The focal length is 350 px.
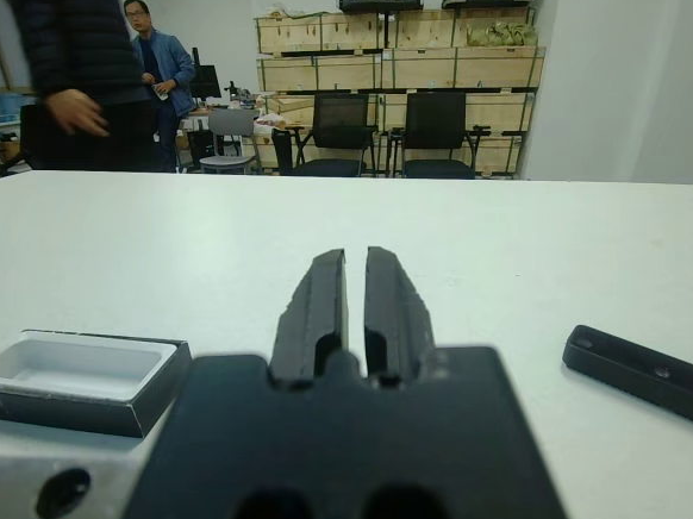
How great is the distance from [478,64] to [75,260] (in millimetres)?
4125

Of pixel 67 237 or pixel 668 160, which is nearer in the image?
pixel 67 237

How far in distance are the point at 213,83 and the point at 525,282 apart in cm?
491.8

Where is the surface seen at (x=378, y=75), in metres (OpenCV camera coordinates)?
(0.337, -1.958, 3.822)

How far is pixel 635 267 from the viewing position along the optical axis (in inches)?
13.07

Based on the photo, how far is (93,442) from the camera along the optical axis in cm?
16.6

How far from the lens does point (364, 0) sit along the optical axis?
3652mm

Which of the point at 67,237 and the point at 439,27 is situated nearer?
the point at 67,237

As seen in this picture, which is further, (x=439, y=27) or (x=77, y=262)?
(x=439, y=27)

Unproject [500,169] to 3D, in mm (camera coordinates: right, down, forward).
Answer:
(1592, -927, 3646)

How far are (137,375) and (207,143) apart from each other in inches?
153.62

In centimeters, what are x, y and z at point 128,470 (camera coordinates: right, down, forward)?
(-9.6, 9.2, 15.2)

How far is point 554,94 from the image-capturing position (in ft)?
10.364

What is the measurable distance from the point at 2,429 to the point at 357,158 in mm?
3525

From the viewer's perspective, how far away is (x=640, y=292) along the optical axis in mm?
290

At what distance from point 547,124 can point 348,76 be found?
207.3cm

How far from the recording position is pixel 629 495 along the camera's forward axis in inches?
5.45

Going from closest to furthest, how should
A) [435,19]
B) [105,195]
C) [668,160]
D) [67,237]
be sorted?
[67,237] → [105,195] → [668,160] → [435,19]

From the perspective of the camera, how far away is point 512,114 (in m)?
3.506

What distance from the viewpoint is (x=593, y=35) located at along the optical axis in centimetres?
287.0

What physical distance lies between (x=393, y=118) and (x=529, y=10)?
5.427 feet

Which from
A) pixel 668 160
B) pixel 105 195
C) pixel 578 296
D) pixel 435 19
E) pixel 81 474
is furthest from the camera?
pixel 435 19

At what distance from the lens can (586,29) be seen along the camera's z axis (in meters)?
2.890
